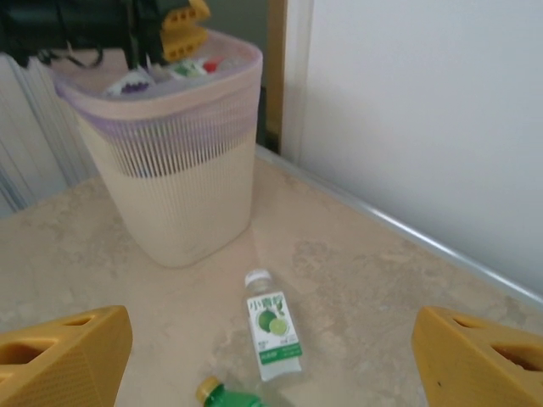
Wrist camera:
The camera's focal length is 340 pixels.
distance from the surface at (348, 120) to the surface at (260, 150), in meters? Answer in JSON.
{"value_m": 0.229}

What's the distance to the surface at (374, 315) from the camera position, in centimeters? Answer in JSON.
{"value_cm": 49.3}

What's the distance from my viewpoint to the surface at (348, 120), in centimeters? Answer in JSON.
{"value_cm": 70.0}

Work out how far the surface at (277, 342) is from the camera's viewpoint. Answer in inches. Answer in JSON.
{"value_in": 16.5}

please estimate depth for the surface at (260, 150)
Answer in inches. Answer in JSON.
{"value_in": 32.3}

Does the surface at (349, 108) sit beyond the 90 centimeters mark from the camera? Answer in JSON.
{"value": false}

